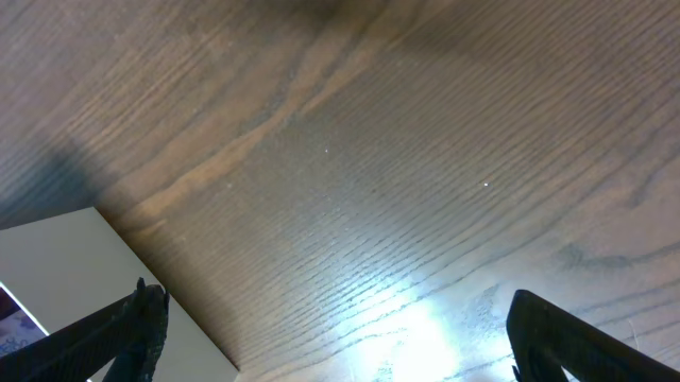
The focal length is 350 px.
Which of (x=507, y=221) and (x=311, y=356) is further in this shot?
(x=311, y=356)

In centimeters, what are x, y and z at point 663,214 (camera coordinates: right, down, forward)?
(21.4, 1.7, 22.3)

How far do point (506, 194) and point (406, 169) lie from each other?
7.0cm

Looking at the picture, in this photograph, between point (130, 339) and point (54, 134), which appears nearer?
point (130, 339)

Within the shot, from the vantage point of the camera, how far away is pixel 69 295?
0.218 meters

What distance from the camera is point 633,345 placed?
0.789 ft

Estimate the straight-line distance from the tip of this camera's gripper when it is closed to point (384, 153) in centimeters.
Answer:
16.4

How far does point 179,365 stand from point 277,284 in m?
0.091

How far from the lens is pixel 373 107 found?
239 millimetres

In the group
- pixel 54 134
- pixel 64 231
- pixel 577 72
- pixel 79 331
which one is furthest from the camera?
pixel 54 134

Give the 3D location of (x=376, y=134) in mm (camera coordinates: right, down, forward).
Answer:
(28, -39, 242)

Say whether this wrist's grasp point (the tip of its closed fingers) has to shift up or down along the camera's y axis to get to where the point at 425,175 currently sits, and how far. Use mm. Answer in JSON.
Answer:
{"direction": "up", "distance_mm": 45}

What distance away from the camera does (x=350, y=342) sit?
27.2cm

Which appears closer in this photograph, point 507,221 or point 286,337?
point 507,221

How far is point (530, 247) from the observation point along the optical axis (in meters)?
0.239

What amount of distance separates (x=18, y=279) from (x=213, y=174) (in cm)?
13.0

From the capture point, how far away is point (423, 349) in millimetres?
264

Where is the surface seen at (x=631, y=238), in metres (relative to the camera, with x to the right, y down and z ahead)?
(0.198, 0.033, 0.229)

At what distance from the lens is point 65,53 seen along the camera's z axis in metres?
0.267

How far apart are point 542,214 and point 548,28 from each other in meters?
0.121

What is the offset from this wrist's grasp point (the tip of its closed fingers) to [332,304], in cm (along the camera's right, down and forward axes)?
(-0.4, 5.5, 17.4)

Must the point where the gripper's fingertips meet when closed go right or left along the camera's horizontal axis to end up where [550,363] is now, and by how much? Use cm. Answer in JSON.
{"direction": "right", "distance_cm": 5.2}

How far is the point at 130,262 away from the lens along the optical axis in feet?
0.897

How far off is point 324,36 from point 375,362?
24.8 centimetres

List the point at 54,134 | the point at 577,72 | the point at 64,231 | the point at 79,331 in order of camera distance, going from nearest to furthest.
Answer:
the point at 79,331 → the point at 577,72 → the point at 64,231 → the point at 54,134

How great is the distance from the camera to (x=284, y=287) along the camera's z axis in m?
0.273

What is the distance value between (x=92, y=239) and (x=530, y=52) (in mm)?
336
